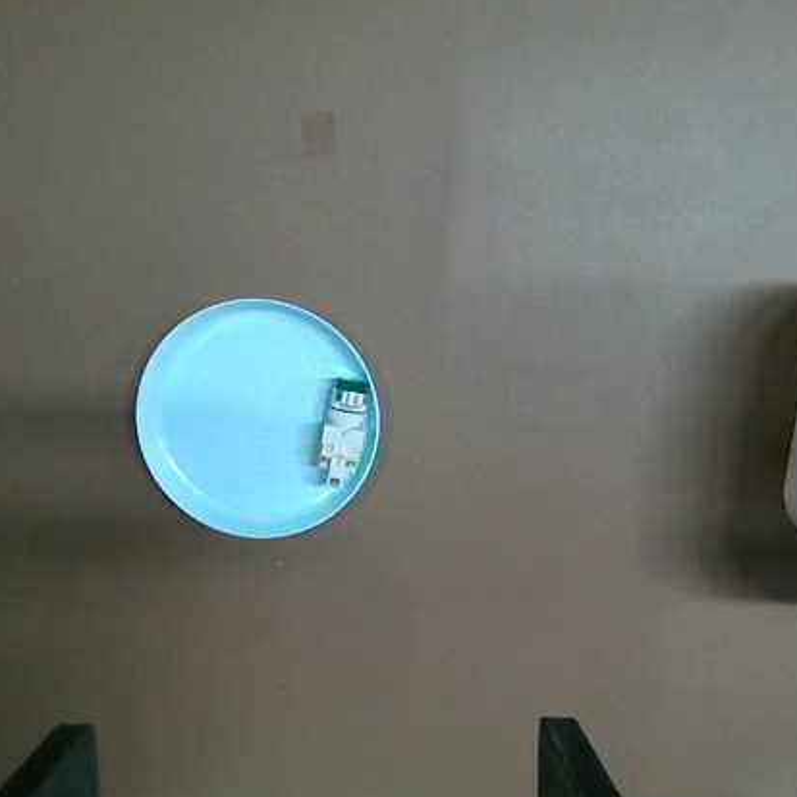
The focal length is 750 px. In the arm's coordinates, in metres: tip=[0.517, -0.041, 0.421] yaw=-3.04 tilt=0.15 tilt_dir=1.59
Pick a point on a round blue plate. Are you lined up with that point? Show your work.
Round blue plate: at (232, 398)
Spot straight below the gripper: (361, 411)
Error right in the picture ≈ -0.101 m
Error up in the picture ≈ 0.007 m
Picture right, in the arm's axes = (cos(yaw), sin(yaw)) = (cos(-3.04), sin(-3.04)) = (-0.995, -0.101)
Picture up, in the arm's axes = (-sin(yaw), cos(yaw)) = (0.101, -0.995)
Move = error right × picture right + error up × picture up = -0.101 × (-0.995, -0.101) + 0.007 × (0.101, -0.995) = (0.101, 0.003) m
Goal = tip + move = (0.517, -0.041) + (0.101, 0.003) = (0.618, -0.038) m
Length of the move = √(0.101² + 0.003²) = 0.101 m
Lined up (within 0.02 m)? 0.101 ≥ 0.02, so no
